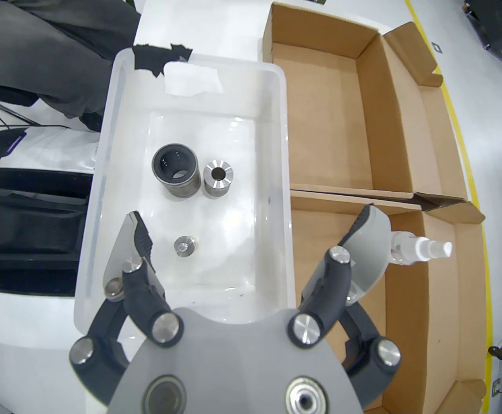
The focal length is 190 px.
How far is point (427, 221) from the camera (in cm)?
25.9
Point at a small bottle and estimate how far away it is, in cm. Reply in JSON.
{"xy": [408, 247], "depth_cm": 19.5}
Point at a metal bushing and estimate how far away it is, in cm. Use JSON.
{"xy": [175, 164], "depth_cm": 25.6}
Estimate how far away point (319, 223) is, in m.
0.299
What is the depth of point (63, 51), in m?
0.367
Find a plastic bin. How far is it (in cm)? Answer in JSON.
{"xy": [237, 276], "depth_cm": 27.0}
